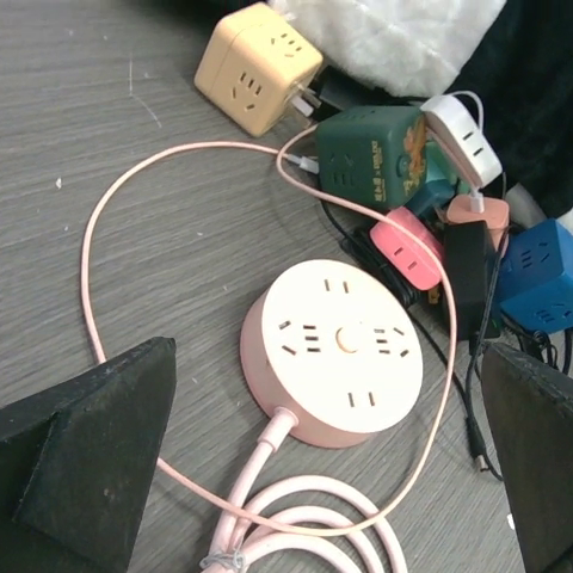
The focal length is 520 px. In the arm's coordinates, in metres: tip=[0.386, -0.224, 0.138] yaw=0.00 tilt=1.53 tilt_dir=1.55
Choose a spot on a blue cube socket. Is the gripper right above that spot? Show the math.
Blue cube socket: at (549, 291)
Going straight down, the gripper lands at: (203, 471)
Offset right in the picture ≈ 0.214 m
Offset up in the picture ≈ 0.146 m
Picture right, in the arm's axes = (cos(yaw), sin(yaw)) = (cos(0.00), sin(0.00)) = (1.000, 0.000)
Picture up, in the arm's axes = (-sin(yaw), cos(yaw)) = (0.000, 1.000)
Move = offset right · picture right + offset up · picture up = 0.214 · (1.000, 0.000) + 0.146 · (0.000, 1.000) = (0.214, 0.146) m
Target = tip + move = (0.386, -0.224) + (0.214, 0.146) = (0.600, -0.078) m
Length of the move = √(0.214² + 0.146²) = 0.259 m
Lined up (within 0.02 m)? 0.259 ≥ 0.02, so no
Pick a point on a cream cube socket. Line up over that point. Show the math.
Cream cube socket: at (260, 62)
Going straight down, the gripper lands at: (203, 471)
Offset right in the picture ≈ -0.022 m, ignoring height (the point only appears right of the landing spot because of the viewpoint)
Offset up in the picture ≈ 0.228 m
Picture right, in the arm's axes = (cos(yaw), sin(yaw)) = (cos(0.00), sin(0.00)) = (1.000, 0.000)
Picture up, in the arm's axes = (-sin(yaw), cos(yaw)) = (0.000, 1.000)
Move = offset right · picture right + offset up · picture up = -0.022 · (1.000, 0.000) + 0.228 · (0.000, 1.000) = (-0.022, 0.228) m
Target = tip + move = (0.386, -0.224) + (-0.022, 0.228) = (0.364, 0.004) m
Length of the move = √((-0.022)² + 0.228²) = 0.229 m
Lined up before moving (within 0.02 m)? 0.229 ≥ 0.02, so no
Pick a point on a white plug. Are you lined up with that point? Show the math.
White plug: at (331, 346)
Going straight down, the gripper lands at: (203, 471)
Offset right in the picture ≈ 0.049 m
Offset up in the picture ≈ 0.063 m
Picture right, in the arm's axes = (cos(yaw), sin(yaw)) = (cos(0.00), sin(0.00)) = (1.000, 0.000)
Picture up, in the arm's axes = (-sin(yaw), cos(yaw)) = (0.000, 1.000)
Move = offset right · picture right + offset up · picture up = 0.049 · (1.000, 0.000) + 0.063 · (0.000, 1.000) = (0.049, 0.063) m
Target = tip + move = (0.386, -0.224) + (0.049, 0.063) = (0.435, -0.161) m
Length of the move = √(0.049² + 0.063²) = 0.080 m
Lined up (within 0.02 m)? 0.080 ≥ 0.02, so no
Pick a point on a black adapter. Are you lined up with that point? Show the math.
Black adapter: at (468, 262)
Going straight down, the gripper lands at: (203, 471)
Offset right in the picture ≈ 0.143 m
Offset up in the picture ≈ 0.148 m
Picture right, in the arm's axes = (cos(yaw), sin(yaw)) = (cos(0.00), sin(0.00)) = (1.000, 0.000)
Picture up, in the arm's axes = (-sin(yaw), cos(yaw)) = (0.000, 1.000)
Move = offset right · picture right + offset up · picture up = 0.143 · (1.000, 0.000) + 0.148 · (0.000, 1.000) = (0.143, 0.148) m
Target = tip + move = (0.386, -0.224) + (0.143, 0.148) = (0.529, -0.076) m
Length of the move = √(0.143² + 0.148²) = 0.206 m
Lined up (within 0.02 m)? 0.206 ≥ 0.02, so no
